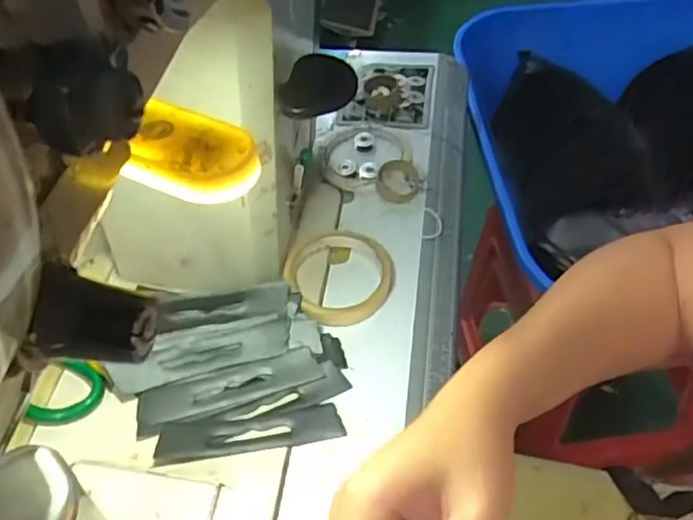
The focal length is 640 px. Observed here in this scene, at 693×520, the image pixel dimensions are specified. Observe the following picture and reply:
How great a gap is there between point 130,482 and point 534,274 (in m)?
0.41

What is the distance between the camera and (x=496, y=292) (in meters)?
1.19

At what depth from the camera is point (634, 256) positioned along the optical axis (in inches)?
15.91

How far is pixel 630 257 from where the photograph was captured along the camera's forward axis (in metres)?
0.40

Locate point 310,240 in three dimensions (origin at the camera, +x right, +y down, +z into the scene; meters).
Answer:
(-0.032, -0.017, 0.563)

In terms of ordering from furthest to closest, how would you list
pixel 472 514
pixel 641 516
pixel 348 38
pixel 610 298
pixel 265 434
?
pixel 348 38 > pixel 641 516 > pixel 265 434 > pixel 610 298 > pixel 472 514

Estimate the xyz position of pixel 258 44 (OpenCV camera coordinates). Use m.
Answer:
(-0.046, -0.114, 0.341)

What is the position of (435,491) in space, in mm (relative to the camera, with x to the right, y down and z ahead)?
(35, 90, 247)

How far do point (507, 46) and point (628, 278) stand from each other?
0.63 meters

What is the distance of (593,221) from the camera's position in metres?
0.68

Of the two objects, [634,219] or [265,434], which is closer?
[265,434]

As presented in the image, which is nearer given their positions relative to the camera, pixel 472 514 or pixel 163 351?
pixel 472 514

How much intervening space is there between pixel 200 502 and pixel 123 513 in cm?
4.7

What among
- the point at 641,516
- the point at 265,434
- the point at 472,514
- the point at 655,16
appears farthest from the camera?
the point at 655,16

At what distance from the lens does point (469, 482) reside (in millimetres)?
247

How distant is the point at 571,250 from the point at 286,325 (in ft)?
1.15

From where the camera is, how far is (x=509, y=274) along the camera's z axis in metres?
0.98

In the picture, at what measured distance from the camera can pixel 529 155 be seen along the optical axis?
861 mm

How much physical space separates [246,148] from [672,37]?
0.91 metres

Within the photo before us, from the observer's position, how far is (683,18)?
2.974 feet

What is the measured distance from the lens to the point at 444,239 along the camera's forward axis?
1.911ft

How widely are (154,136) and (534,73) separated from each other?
785 mm
